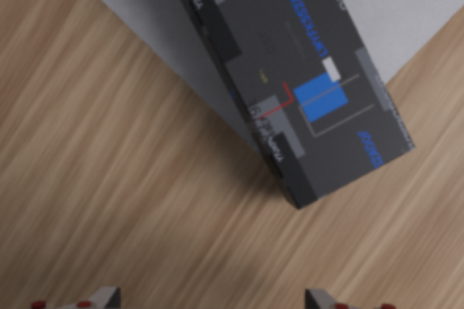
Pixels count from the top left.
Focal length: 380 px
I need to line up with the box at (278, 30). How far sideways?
Looks like 2.3 cm right.
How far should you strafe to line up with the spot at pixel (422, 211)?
Maybe 8.9 cm right.
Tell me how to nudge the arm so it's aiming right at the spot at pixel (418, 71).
8.5 cm right and 9.0 cm up should do it.
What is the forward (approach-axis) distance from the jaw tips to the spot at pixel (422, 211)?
1.9 cm or so.
